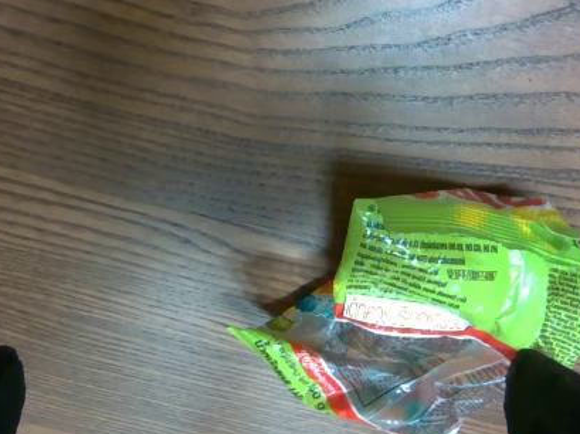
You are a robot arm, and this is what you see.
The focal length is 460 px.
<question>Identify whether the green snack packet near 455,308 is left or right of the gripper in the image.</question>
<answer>Right</answer>
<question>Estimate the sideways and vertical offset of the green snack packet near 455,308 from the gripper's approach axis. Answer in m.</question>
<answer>0.073 m right; 0.034 m down</answer>
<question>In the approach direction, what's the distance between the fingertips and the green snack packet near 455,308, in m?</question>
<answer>0.065 m</answer>
